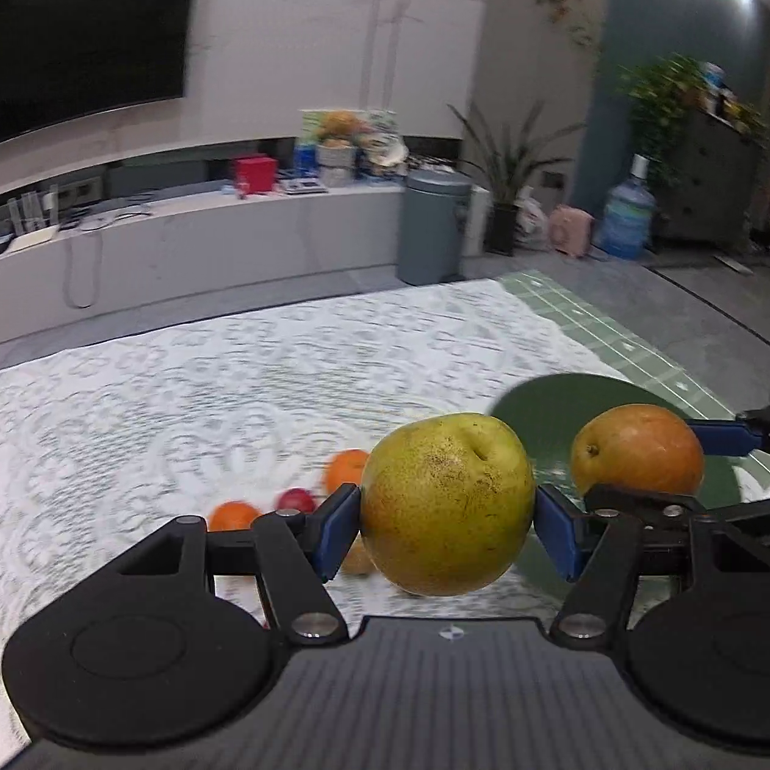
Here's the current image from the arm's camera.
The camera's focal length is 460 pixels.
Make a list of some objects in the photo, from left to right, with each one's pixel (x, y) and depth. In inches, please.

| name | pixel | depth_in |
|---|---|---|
| orange fruit | [230, 515] | 10.0 |
| red box | [253, 174] | 54.5 |
| red round fruit | [299, 499] | 11.7 |
| orange fruit | [347, 466] | 12.3 |
| grey trash can | [434, 217] | 58.8 |
| green potted plant | [507, 163] | 72.4 |
| dark green plate | [546, 413] | 14.3 |
| pink bag | [570, 227] | 83.3 |
| blue water bottle | [624, 232] | 88.5 |
| green potted plant | [662, 93] | 78.3 |
| dark grey cabinet | [716, 165] | 93.1 |
| green potted plant | [750, 122] | 95.2 |

